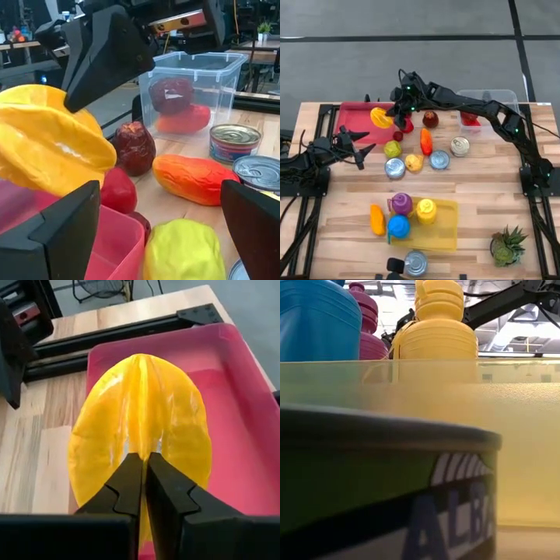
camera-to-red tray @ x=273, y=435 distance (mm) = 254
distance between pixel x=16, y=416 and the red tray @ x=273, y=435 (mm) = 335
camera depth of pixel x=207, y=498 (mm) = 68
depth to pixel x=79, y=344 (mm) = 422
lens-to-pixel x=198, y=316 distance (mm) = 411
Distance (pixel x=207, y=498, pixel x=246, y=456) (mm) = 238
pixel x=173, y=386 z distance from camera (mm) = 124
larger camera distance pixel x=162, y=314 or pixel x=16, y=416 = pixel x=162, y=314
